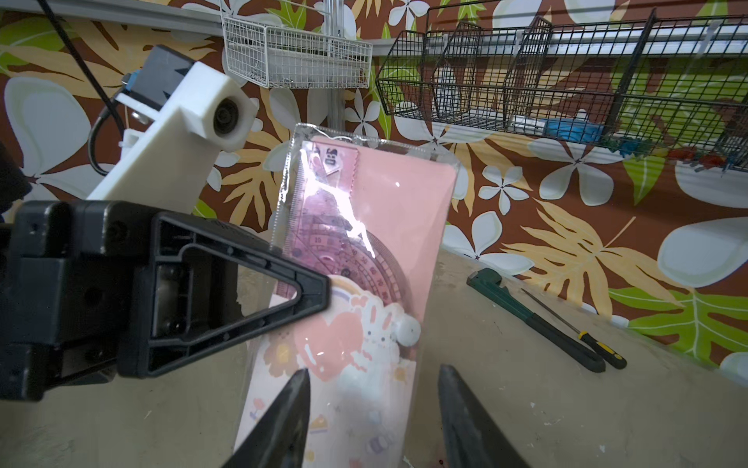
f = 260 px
[request] Which way and how far, on each of its three axes, should the hand travel to reach the pink ruler at (319, 190)? Use a full sentence.
[reply] From the current fingertip position, the pink ruler at (319, 190) is reached by moving 2.7cm to the left, 4.7cm up and 6.4cm forward.
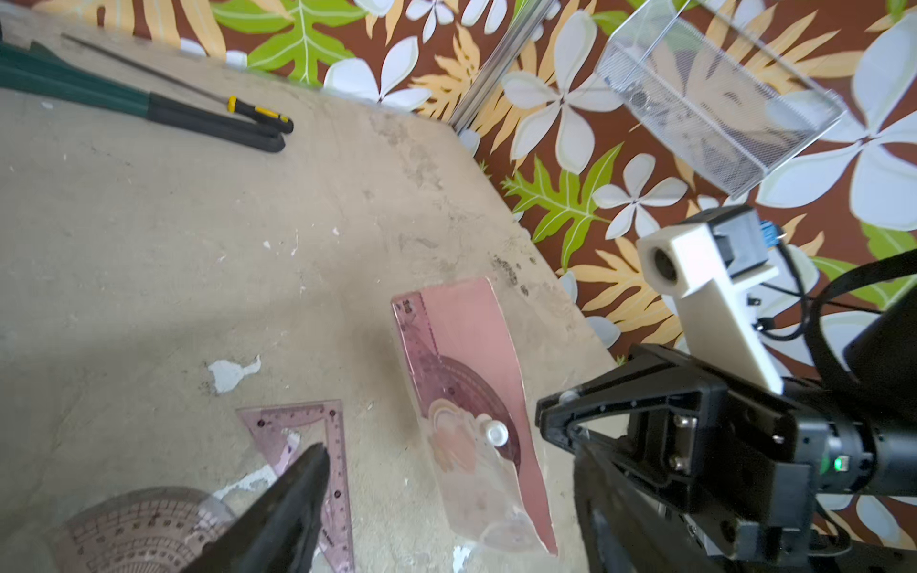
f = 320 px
[request] Which way and how far, on each of its three axes, should the hand travel to reach the half-round protractor at (134, 525)? Use a full sentence.
[reply] From the current fingertip position, the half-round protractor at (134, 525) is reached by moving 15.8cm to the left, 8.4cm down and 2.8cm forward.
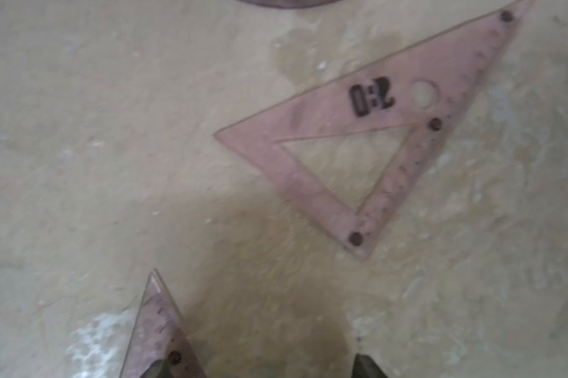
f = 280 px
[request] Which way and how far, on each of its three axes, should the hand travel to reach the pink set square at (164, 325)? Use a full sentence.
[reply] From the current fingertip position, the pink set square at (164, 325) is reached by moving 3.4cm to the left, 1.2cm up and 0.9cm forward.
